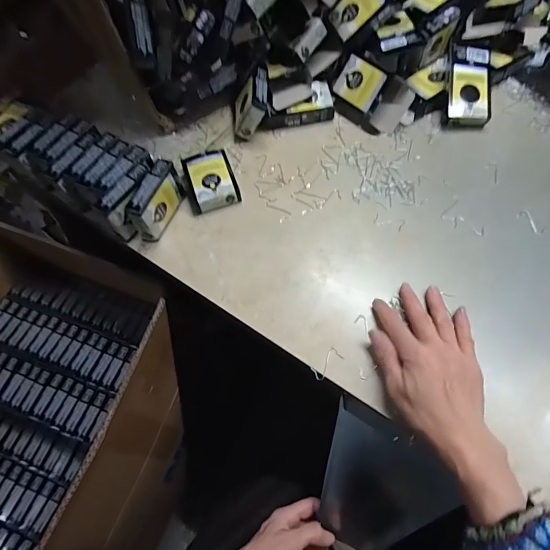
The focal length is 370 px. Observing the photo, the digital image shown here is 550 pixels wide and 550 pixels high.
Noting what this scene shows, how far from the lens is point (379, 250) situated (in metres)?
0.41

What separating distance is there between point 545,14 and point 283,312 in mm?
555

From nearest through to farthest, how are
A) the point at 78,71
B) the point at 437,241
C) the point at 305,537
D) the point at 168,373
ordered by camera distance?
the point at 305,537, the point at 437,241, the point at 168,373, the point at 78,71

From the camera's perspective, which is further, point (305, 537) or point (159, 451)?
point (159, 451)

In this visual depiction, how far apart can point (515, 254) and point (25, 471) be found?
29.17 inches

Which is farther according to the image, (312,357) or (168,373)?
(168,373)

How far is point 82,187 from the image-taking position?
44.2 centimetres

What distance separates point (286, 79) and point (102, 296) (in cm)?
42.5

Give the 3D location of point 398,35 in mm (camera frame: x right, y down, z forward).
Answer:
(157, -294, 490)

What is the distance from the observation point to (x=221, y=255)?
436 millimetres

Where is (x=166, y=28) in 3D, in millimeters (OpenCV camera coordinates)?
(-111, -256, 439)

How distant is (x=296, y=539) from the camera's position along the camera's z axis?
0.34 metres

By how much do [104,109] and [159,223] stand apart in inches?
9.39

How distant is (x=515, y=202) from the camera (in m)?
0.42

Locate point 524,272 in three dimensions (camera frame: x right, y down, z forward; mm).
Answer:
(268, -1, 378)

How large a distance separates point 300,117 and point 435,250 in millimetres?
252

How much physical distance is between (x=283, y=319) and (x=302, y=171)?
0.20 m

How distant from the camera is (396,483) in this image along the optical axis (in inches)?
13.07

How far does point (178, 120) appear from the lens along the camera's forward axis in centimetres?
53.6

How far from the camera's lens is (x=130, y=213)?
42.6cm

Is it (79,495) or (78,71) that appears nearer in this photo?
(79,495)

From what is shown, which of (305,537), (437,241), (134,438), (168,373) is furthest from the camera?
(168,373)

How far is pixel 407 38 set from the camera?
1.580 feet
